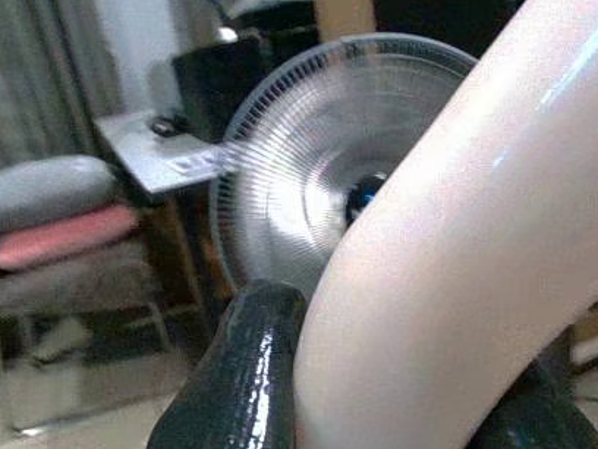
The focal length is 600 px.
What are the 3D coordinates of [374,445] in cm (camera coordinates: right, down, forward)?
(0.8, 2.4, 6.3)

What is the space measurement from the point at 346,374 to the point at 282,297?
0.66 inches

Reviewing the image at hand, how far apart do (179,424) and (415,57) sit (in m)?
0.749

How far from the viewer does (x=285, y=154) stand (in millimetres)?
765

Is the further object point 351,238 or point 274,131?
point 274,131

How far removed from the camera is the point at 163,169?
3.028 ft

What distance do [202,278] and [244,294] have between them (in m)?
0.819

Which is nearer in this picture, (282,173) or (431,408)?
(431,408)

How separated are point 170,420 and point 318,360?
1.7 centimetres

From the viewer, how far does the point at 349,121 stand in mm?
756

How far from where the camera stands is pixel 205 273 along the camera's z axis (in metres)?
0.883

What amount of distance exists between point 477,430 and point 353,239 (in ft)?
0.079

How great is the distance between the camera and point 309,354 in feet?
0.220

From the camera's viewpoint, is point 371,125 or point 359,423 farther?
point 371,125

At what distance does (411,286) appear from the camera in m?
0.061

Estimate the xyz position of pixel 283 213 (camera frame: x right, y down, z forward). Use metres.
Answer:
(-0.020, -0.014, 0.759)

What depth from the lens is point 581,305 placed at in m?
0.063

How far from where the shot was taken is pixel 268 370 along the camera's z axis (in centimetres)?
6.2

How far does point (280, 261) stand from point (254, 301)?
0.686 meters

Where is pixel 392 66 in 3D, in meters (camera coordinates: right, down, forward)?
(0.118, -0.199, 0.756)

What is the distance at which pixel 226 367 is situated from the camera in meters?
0.063
